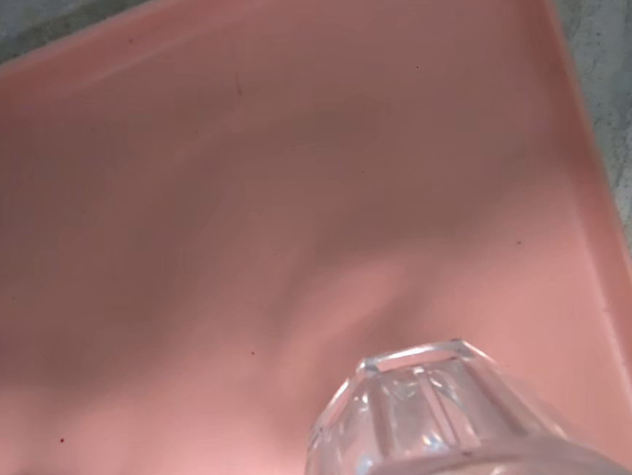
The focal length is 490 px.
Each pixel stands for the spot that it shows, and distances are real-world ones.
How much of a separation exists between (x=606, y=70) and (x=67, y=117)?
0.195m

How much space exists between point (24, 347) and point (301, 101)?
0.376 ft

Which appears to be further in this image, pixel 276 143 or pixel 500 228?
pixel 500 228

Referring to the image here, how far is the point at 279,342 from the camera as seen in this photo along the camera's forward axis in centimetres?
16.5

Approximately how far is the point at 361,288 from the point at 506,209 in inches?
2.44

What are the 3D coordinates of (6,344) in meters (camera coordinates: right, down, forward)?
(-0.095, 0.030, 0.142)

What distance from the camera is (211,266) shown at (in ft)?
0.526

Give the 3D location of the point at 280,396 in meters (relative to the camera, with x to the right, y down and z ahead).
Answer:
(-0.013, 0.052, 0.164)

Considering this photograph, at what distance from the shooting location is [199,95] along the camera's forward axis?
163 mm

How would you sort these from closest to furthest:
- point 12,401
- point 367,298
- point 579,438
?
point 12,401
point 367,298
point 579,438

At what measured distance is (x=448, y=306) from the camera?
0.183 meters

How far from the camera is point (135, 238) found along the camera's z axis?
154 mm

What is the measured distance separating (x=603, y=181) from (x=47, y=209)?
0.616 feet

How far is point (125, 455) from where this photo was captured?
0.149 meters

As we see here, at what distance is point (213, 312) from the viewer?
15.9cm

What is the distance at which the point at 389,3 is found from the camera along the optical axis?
0.597ft

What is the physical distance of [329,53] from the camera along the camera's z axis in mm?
175

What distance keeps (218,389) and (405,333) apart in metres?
0.069

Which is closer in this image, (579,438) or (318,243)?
(318,243)

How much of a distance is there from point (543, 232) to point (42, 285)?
176mm

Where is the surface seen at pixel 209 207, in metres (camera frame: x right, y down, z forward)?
(-0.035, -0.008, 0.161)

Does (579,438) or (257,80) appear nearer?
(257,80)

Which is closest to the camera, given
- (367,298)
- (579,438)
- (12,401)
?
(12,401)
